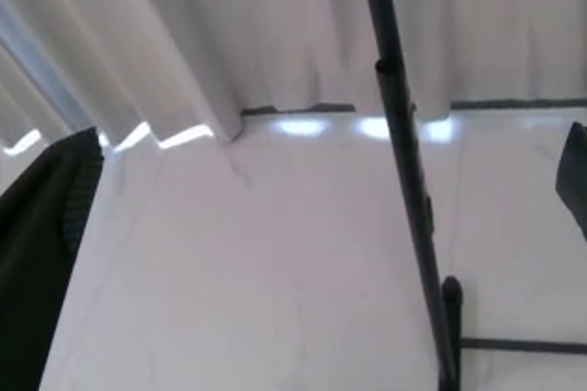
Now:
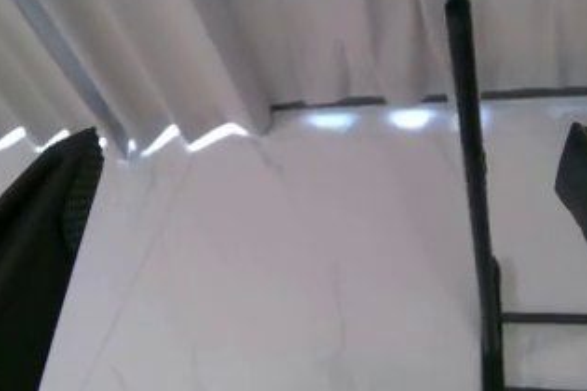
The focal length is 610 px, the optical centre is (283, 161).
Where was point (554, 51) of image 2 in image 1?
[526, 62]
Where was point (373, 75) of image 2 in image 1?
[343, 83]
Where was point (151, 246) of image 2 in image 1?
[116, 257]
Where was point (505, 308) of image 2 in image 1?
[464, 333]
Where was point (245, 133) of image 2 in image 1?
[214, 136]
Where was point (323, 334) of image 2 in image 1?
[283, 354]
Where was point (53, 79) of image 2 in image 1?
[17, 82]
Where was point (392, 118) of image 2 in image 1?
[361, 126]
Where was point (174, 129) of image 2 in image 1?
[142, 132]
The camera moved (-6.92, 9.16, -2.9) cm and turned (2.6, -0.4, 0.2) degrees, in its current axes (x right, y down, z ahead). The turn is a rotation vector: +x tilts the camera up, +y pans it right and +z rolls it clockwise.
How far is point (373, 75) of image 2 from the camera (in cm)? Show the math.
Same point in image 1: (343, 83)
Lens distortion: small
With the camera's turn undone = (343, 83) rotated by (-2.6, 0.4, -0.2) degrees = (347, 111)
Shift in y = 111 - 75 = 36 px
Pixels from centre = 111 - 161 = -50 px
Depth = (focal length * move down - pixels from centre * move ahead) / shift = (610 * 9.16 - (-50) * (-2.9)) / 36 = (5587.6 - 145) / 36 = 5442.6 / 36 = 151.2 cm
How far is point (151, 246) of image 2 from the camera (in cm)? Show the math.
Same point in image 1: (116, 257)
Lens distortion: small
With the camera's turn undone = (116, 257) rotated by (-2.6, 0.4, -0.2) degrees = (120, 286)
Shift in y = 286 - 246 = 40 px
Pixels from centre = 286 - 161 = 125 px
Depth = (focal length * move down - pixels from centre * move ahead) / shift = (610 * 9.16 - 125 * (-2.9)) / 40 = (5587.6 - (-362.5)) / 40 = 5950.1 / 40 = 148.8 cm
